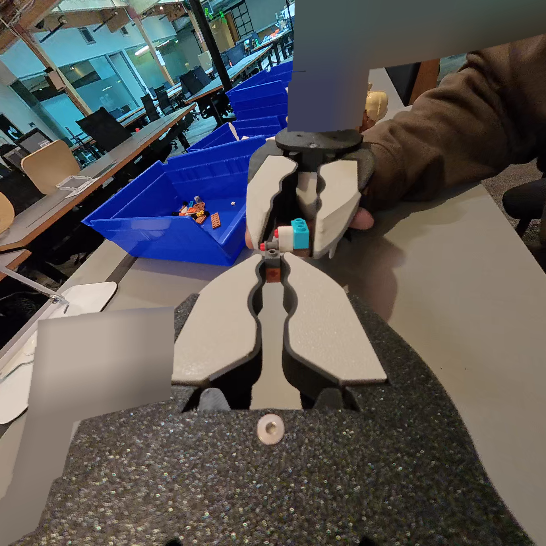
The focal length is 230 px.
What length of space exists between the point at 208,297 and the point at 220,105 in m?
4.701

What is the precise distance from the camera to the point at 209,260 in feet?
1.155

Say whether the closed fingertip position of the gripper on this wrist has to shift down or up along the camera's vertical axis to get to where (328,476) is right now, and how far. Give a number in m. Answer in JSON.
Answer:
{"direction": "down", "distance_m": 0.048}

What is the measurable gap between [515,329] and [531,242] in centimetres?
97.3

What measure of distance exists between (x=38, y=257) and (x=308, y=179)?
6.691ft

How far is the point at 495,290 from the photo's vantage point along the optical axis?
0.198 m

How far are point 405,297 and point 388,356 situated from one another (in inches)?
7.00

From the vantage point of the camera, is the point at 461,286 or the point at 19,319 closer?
the point at 461,286

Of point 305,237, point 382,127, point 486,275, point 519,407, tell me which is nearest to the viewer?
point 305,237

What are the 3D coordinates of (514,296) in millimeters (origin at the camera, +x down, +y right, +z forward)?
(20, 200, 190)

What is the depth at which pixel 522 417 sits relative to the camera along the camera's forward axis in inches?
5.70

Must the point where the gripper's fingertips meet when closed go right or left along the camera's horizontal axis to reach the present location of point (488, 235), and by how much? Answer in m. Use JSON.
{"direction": "right", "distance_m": 0.221}

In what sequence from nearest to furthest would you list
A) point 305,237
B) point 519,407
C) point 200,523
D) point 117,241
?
point 200,523 < point 305,237 < point 519,407 < point 117,241

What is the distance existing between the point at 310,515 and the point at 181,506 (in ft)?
0.074

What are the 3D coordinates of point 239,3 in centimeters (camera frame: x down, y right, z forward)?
(-564.5, -69.5, 480.4)

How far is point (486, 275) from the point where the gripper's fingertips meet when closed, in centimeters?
20.6

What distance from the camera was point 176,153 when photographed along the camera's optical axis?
4.317 m

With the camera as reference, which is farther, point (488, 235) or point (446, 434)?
point (488, 235)

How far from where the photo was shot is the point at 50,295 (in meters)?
0.414

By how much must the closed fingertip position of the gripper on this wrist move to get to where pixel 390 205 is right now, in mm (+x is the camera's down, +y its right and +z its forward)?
(-79, 155, 157)

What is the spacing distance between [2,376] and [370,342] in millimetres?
530

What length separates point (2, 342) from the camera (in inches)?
57.75

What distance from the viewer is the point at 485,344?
0.576ft

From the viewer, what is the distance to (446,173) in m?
0.272

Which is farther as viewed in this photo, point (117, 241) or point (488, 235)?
point (117, 241)

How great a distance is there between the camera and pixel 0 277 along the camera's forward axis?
1152mm

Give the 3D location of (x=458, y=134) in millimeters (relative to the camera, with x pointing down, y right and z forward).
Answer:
(-154, 206, 255)
